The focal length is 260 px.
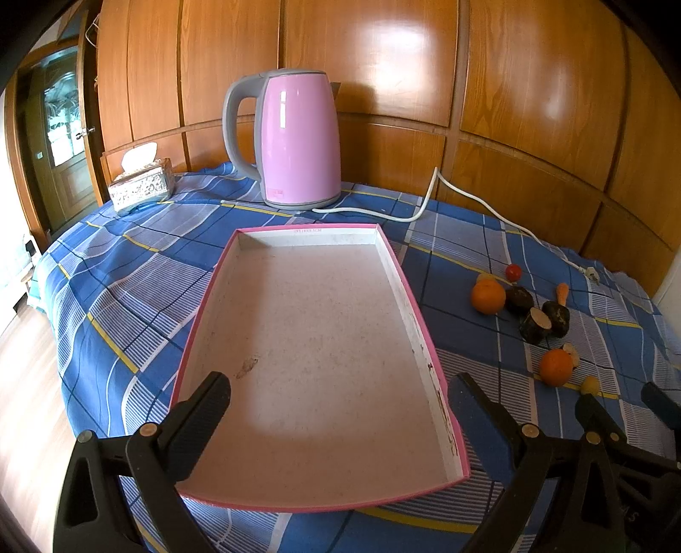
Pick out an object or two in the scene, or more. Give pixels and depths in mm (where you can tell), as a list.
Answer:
- wood wall [396, 55]
- shallow pink-rimmed cardboard tray [409, 294]: 234 mm

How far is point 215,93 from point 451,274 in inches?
29.19

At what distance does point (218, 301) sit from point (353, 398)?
0.537 ft

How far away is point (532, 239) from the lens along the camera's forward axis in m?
0.386

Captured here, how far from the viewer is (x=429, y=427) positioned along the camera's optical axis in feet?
0.545

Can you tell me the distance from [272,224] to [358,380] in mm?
284

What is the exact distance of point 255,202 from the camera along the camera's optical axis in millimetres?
457

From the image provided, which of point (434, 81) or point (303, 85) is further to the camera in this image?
point (434, 81)

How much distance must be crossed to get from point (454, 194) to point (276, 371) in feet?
1.594

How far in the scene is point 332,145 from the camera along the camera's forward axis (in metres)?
0.379

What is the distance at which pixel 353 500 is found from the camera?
5.05 inches

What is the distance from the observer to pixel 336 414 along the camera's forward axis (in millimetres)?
176

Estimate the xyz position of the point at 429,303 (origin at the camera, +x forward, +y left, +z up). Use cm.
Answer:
(27.2, -9.9, -0.8)

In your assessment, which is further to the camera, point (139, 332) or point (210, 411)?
point (139, 332)

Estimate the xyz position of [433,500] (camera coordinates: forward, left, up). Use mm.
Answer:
(128, -65, -138)

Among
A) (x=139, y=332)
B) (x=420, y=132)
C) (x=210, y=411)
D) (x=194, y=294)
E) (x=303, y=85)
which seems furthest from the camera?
(x=420, y=132)

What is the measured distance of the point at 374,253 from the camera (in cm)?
32.6

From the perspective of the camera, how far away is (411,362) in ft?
0.689
